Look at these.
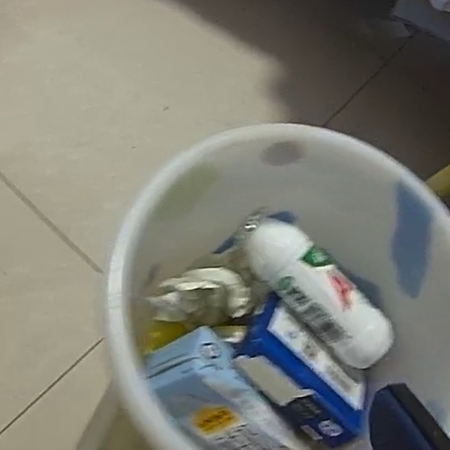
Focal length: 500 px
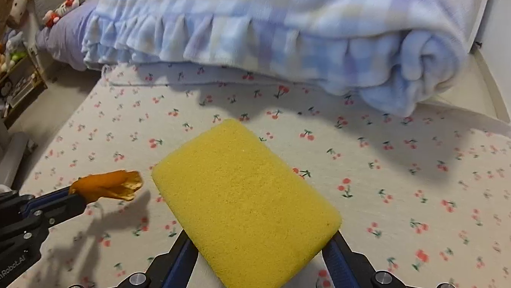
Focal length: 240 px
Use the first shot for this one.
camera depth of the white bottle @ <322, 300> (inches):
10.7
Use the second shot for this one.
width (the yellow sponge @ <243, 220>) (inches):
2.2
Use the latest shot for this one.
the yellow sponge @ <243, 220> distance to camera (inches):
3.9
